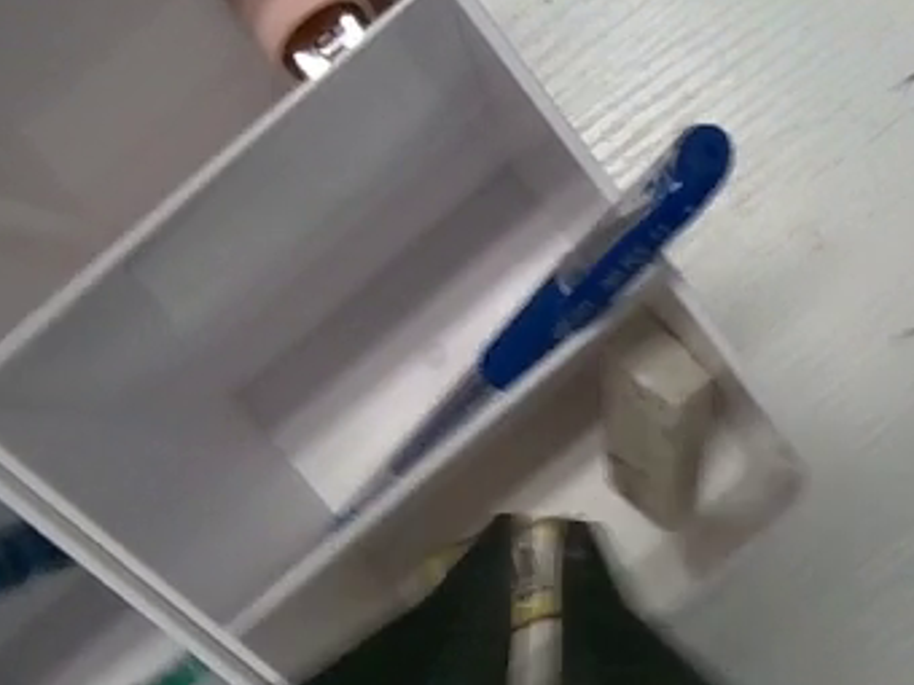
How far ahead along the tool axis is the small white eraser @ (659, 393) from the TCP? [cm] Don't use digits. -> five centimetres
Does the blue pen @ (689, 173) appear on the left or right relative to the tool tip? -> right
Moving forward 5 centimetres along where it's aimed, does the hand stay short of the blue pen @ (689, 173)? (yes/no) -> no
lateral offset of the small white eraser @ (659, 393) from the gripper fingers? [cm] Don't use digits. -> two centimetres to the right
